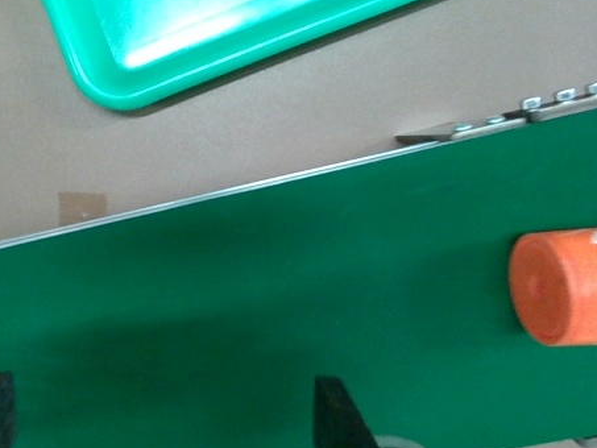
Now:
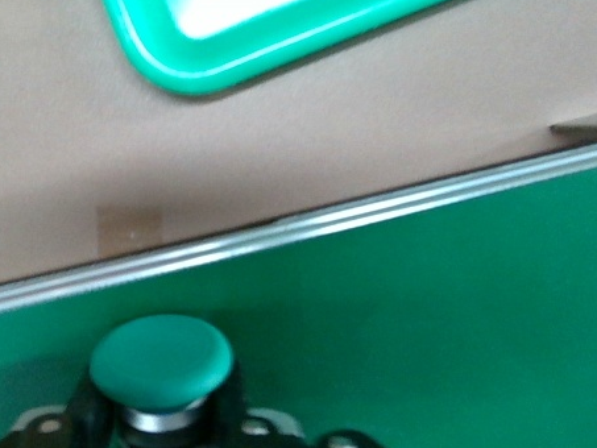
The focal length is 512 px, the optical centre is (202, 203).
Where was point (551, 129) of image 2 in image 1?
[396, 139]
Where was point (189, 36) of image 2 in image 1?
[125, 68]
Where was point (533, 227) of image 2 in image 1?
[336, 201]
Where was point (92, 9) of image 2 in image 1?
[56, 48]
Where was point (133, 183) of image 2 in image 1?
[85, 176]
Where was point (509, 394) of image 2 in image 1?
[327, 321]
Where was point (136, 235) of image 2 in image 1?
[87, 215]
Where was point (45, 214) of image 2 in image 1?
[20, 198]
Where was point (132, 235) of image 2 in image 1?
[84, 215]
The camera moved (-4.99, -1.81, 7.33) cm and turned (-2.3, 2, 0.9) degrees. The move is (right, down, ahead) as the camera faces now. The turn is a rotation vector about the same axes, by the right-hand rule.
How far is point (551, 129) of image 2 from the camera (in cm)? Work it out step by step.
Match in image 1: (396, 139)
Lens distortion: small
With the camera's turn undone = (396, 139) rotated by (2.3, -2, -0.9) degrees = (376, 116)
Disparity in x = 376 - 551 = -175 px
Pixels from centre = 376 - 202 = 174 px
Depth = (focal length * move right - pixels from centre * move ahead) / disparity = (512 * (-4.99) - 174 * 7.33) / (-175) = (-2554.88 - 1275.42) / (-175) = -3830.3 / (-175) = 21.9 cm
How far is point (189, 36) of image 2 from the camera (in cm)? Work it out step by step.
Match in image 1: (125, 68)
Lens distortion: small
With the camera's turn undone = (125, 68) rotated by (2.3, -2, -0.9) degrees = (103, 46)
Disparity in x = 103 - 189 = -86 px
Pixels from centre = 103 - 202 = -99 px
Depth = (focal length * move right - pixels from centre * move ahead) / disparity = (512 * (-4.99) - (-99) * 7.33) / (-86) = (-2554.88 - (-725.67)) / (-86) = -1829.21 / (-86) = 21.3 cm
